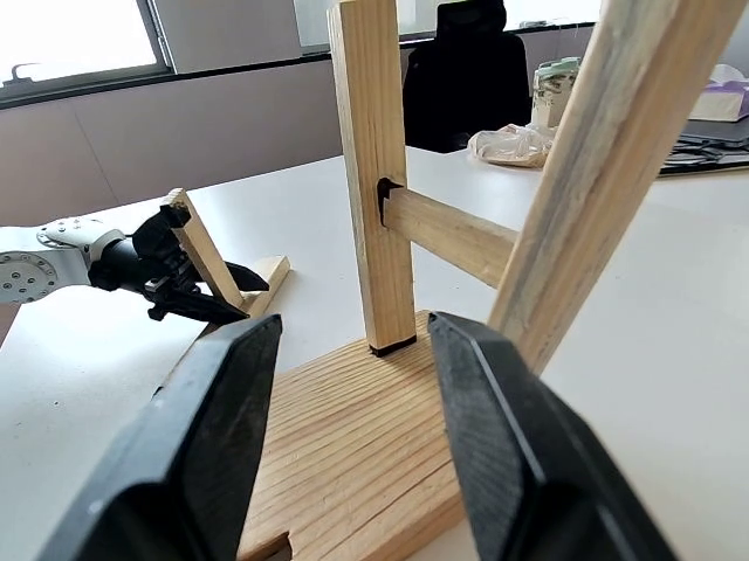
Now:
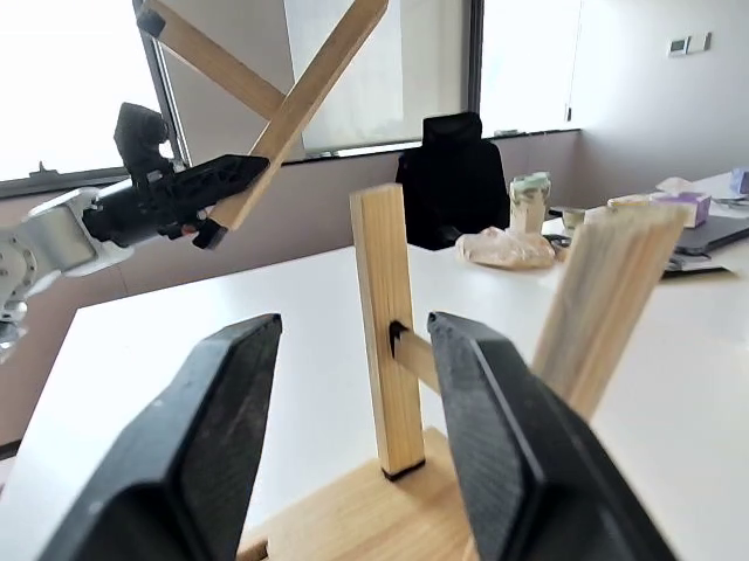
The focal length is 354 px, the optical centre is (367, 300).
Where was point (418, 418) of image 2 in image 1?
[409, 294]
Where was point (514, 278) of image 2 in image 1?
[531, 176]
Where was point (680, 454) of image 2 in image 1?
[694, 336]
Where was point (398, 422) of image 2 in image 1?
[387, 297]
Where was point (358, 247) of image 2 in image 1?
[335, 77]
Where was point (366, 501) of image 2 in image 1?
[353, 374]
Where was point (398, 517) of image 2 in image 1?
[384, 387]
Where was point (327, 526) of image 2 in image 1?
[310, 395]
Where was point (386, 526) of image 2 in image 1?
[371, 395]
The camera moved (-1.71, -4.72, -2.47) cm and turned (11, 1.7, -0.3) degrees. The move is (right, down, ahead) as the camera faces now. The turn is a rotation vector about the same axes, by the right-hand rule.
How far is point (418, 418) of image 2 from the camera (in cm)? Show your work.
Same point in image 1: (409, 294)
Lens distortion: small
Corrected for the turn = (409, 294) rotated by (-11, -1.7, 0.3) degrees = (399, 363)
Disparity in y = 363 − 418 = -55 px
Pixels from centre = 363 − 300 = 63 px
Depth = (focal length × move down − pixels from centre × move ahead) / disparity = (354 × (-4.72) − 63 × (-2.47)) / (-55) = (-1670.88 − (-155.61)) / (-55) = -1515.27 / (-55) = 27.6 cm
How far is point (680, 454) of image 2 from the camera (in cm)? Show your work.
Same point in image 1: (694, 336)
Lens distortion: small
Corrected for the turn = (694, 336) rotated by (-11, -1.7, 0.3) degrees = (687, 407)
Disparity in y = 407 − 454 = -47 px
Pixels from centre = 407 − 300 = 107 px
Depth = (focal length × move down − pixels from centre × move ahead) / disparity = (354 × (-4.72) − 107 × (-2.47)) / (-47) = (-1670.88 − (-264.29)) / (-47) = -1406.59 / (-47) = 29.9 cm
